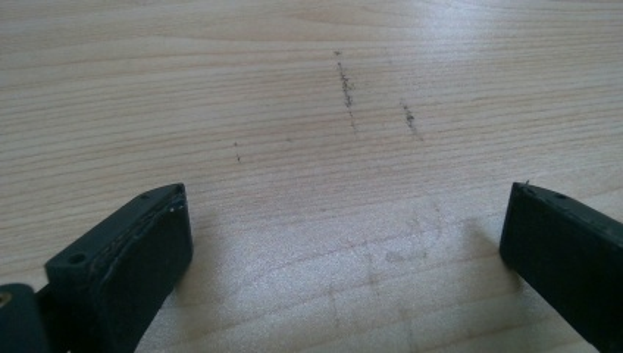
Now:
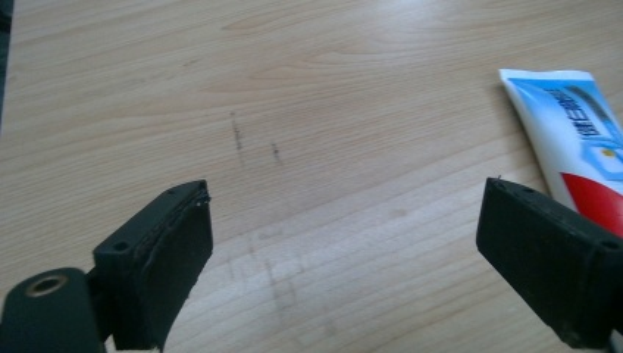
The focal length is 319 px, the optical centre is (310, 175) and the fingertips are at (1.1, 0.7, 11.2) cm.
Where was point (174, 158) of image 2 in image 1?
[242, 104]
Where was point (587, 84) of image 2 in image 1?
out of view
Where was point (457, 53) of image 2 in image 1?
out of view
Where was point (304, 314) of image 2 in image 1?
out of view
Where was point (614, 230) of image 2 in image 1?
out of view
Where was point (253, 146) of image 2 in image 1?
[372, 104]
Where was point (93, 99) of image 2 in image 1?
[126, 7]
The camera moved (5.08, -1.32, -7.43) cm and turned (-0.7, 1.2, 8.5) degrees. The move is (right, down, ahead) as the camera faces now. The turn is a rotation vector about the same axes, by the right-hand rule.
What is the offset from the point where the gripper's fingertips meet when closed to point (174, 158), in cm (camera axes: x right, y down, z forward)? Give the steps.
In image 1: (242, 104)
Lens distortion: small
Corrected for the turn = (242, 104) rotated by (0.7, -1.2, -8.5) degrees = (225, 111)
Parallax in x = 225 − 174 = 51 px
Pixels from centre = 225 − 310 = -85 px
Depth = (focal length × move right − pixels from centre × move ahead) / parallax = (319 × 5.08 − (-85) × (-7.43)) / 51 = (1620.52 − 631.55) / 51 = 988.97 / 51 = 19.4 cm
Right of the camera = (x − centre x) × depth / focal length = (174 − 310) × 19.4 / 319 = -8.3 cm
Down from the camera = (y − centre y) × depth / focal length = (158 − 175) × 19.4 / 319 = -1.0 cm
From the fingertips = (right, down, depth) − fingertips = (-8.3, -1.0, 19.4) − (1.1, 0.7, 11.2) = (-9.4, -1.7, 8.2) cm
Between the fingers? no
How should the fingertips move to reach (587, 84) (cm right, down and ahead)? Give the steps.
In image 1: out of view, so can't triangulate
Estimated depth ≈ 19.1 cm
Right of the camera ≈ 16.8 cm
Down from the camera ≈ -5.5 cm
From the fingertips = (right, down, depth) − fingertips = (16.8, -5.5, 19.1) − (1.1, 0.7, 11.2) = (15.7, -6.2, 7.9) cm
Between the fingers? no
